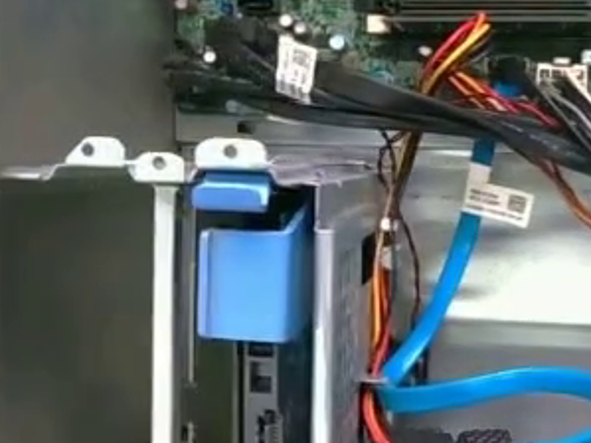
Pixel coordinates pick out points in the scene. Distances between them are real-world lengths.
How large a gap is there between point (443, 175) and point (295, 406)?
0.154m

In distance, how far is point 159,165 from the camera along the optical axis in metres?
0.194

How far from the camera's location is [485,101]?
10.30 inches

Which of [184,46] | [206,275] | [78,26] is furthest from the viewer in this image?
[184,46]

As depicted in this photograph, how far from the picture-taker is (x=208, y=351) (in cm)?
19.9

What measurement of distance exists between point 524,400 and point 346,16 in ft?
0.582

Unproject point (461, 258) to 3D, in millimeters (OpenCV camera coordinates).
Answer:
(59, 13, 275)

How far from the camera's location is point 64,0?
0.780ft

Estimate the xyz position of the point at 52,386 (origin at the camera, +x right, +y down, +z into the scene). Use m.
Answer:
(-0.070, 0.048, 0.243)

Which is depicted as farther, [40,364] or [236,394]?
[40,364]

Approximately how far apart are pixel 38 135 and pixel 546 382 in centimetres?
15.5

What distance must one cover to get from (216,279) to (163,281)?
0.58 inches

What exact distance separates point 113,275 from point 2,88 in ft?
0.359

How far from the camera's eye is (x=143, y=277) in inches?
12.99

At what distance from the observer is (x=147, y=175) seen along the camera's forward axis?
0.192 metres

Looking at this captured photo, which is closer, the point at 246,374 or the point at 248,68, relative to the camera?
the point at 246,374

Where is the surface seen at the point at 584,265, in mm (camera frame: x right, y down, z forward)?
(120, 19, 317)

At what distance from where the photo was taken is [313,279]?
0.198m

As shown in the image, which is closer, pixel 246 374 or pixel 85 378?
pixel 246 374

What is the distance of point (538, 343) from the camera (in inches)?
12.80

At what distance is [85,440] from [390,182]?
5.26 inches

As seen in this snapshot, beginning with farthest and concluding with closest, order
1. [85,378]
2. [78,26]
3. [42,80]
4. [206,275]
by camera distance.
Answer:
[85,378] > [78,26] > [42,80] > [206,275]

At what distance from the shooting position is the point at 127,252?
0.313m
